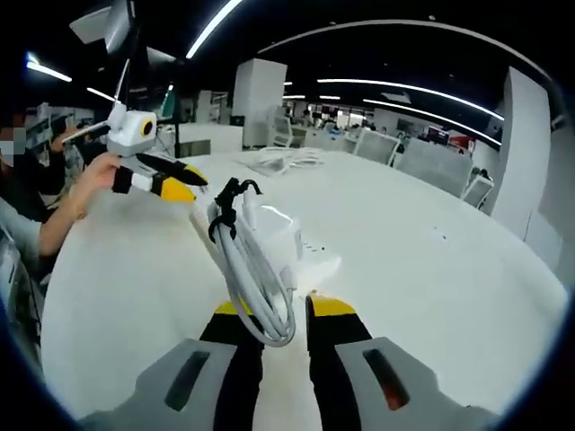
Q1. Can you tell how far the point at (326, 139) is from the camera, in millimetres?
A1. 2648 millimetres, roughly.

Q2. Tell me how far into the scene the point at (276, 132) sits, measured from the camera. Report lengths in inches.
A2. About 129 inches from the camera.

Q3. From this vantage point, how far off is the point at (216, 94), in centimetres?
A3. Around 454 centimetres.

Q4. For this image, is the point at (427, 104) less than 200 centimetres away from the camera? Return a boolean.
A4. false

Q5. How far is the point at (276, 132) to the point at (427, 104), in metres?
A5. Looks like 3.79 metres.

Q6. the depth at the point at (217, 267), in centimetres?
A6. Roughly 18 centimetres from the viewpoint.

